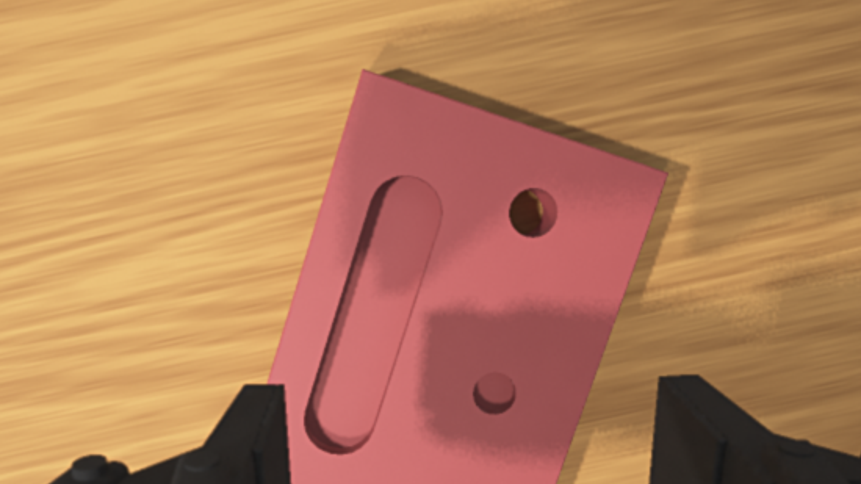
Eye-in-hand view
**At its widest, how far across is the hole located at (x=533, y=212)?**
Around 1.2cm

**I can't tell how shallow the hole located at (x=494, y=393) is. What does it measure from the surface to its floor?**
Around 0.4cm

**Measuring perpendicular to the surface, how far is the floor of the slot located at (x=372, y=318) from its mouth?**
Around 0.6cm

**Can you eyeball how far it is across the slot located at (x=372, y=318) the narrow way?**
Around 1.9cm

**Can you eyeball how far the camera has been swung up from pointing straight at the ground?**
Around 6 degrees

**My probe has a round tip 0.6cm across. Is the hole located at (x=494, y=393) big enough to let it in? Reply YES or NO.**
YES

